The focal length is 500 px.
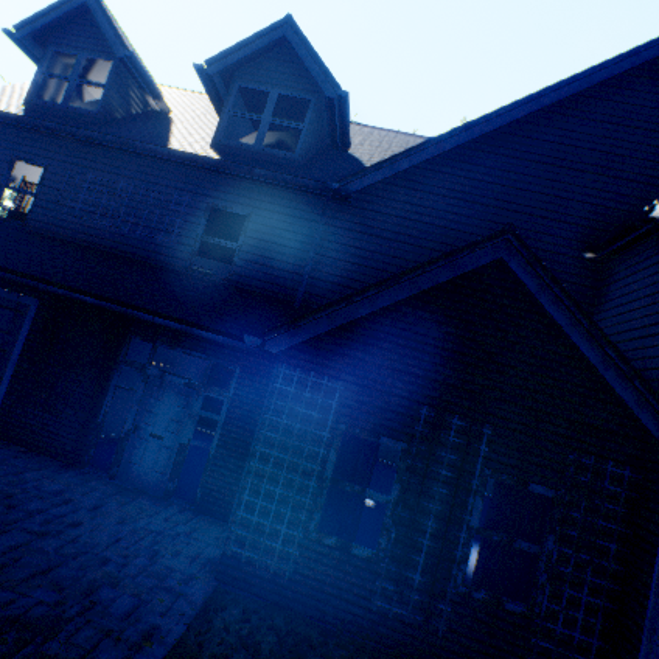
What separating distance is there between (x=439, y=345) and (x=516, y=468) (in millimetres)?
1896

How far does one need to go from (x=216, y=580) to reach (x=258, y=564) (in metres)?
0.63

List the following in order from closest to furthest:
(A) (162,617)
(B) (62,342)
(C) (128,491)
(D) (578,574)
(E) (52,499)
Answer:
(A) (162,617) < (D) (578,574) < (E) (52,499) < (C) (128,491) < (B) (62,342)

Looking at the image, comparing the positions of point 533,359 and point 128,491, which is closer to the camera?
point 533,359

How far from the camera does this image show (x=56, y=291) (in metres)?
8.84

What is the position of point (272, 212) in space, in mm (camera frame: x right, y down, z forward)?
(-1233, -2510, 10318)

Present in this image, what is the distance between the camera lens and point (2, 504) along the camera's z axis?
7071mm

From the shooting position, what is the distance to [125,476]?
32.4 feet

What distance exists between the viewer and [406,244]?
33.1ft

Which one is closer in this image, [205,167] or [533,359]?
[533,359]

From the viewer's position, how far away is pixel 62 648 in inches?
181

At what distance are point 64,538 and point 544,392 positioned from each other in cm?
687

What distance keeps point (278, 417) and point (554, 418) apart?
3761mm

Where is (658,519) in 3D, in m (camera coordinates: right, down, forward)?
(3.86, 2.23, 6.44)

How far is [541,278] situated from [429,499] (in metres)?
3.31

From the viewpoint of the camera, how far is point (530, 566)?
7317mm

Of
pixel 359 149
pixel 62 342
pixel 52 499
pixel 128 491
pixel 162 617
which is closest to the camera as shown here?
pixel 162 617

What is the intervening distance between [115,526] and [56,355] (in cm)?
431

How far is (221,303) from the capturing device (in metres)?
9.49

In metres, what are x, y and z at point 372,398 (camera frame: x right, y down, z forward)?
(0.57, 0.96, 7.26)

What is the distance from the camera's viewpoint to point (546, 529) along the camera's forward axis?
6.93m

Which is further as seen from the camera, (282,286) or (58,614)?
(282,286)

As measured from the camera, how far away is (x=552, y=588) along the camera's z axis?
685 centimetres
